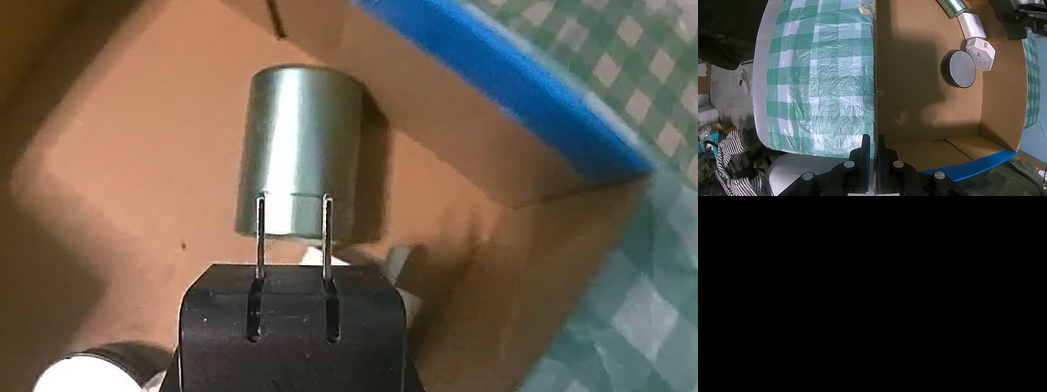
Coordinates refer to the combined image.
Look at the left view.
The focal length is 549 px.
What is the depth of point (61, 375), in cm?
20.3
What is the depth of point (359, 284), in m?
0.096
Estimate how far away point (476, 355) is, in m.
0.149
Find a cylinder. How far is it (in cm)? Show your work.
Pixel: (301, 152)
Endpoints: (294, 236), (308, 67)
Span in pixels = √((308 - 294)² + (236 - 67)²) = 170 px
Physical span ≈ 6.1 cm
Distance = focal length × physical span / span in pixels = 549 × 6.1 / 170 = 19.7 cm
